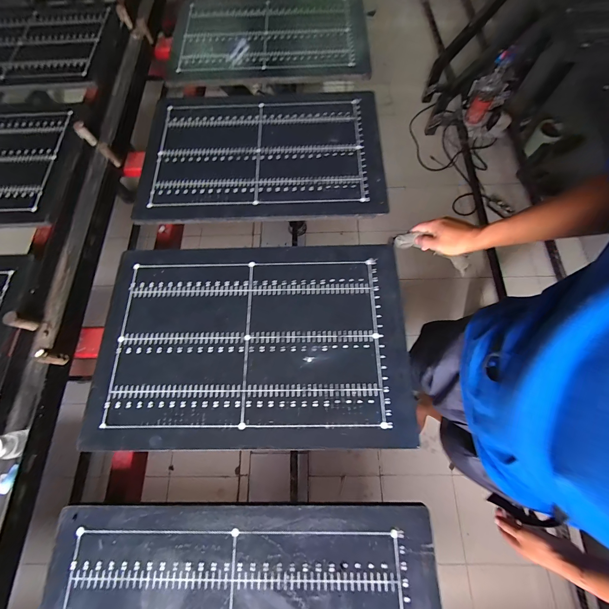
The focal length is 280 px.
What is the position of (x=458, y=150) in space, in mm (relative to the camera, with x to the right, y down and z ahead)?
(1019, -1022, 1850)

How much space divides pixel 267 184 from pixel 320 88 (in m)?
0.357

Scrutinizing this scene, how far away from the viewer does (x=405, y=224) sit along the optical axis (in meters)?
1.761

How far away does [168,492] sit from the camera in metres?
1.227

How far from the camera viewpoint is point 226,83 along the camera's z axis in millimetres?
830

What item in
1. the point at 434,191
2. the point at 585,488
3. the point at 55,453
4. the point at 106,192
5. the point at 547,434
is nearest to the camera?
the point at 585,488

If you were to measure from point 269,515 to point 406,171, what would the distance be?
2.015m

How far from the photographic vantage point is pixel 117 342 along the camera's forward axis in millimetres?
554

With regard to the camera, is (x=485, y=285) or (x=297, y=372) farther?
(x=485, y=285)

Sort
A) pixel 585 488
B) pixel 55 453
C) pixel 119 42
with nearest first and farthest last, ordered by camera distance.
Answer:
pixel 585 488 < pixel 119 42 < pixel 55 453

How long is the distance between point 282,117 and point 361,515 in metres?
0.919

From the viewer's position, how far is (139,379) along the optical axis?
0.529 meters

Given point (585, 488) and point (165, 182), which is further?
point (165, 182)

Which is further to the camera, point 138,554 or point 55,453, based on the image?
point 55,453

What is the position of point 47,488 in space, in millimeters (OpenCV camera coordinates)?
(-1216, 869, 1323)

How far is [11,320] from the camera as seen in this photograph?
52.0 cm

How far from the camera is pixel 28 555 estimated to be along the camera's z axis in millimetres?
1214

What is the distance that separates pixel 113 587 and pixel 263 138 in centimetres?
93.3

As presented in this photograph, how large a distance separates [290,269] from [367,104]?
1.800 ft

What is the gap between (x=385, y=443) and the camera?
0.479 metres

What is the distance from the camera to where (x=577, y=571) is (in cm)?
42.9

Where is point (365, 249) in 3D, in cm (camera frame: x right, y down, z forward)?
(13.1, -12.0, 60.5)

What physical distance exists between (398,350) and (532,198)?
1.789 m
